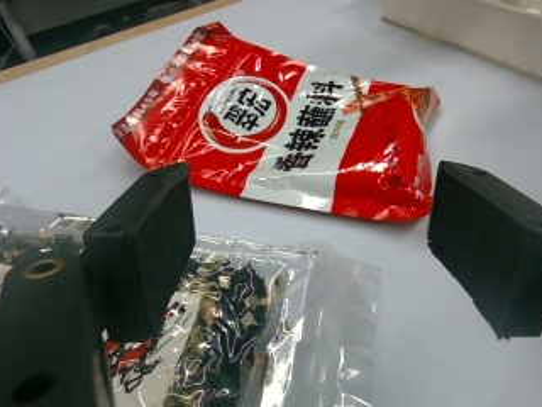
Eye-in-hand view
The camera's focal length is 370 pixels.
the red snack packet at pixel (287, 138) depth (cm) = 26.9
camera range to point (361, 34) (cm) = 38.9
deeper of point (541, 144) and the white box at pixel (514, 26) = white box at pixel (514, 26)
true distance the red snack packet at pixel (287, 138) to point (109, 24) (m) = 1.856
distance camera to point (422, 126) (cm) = 24.5
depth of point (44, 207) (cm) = 24.2
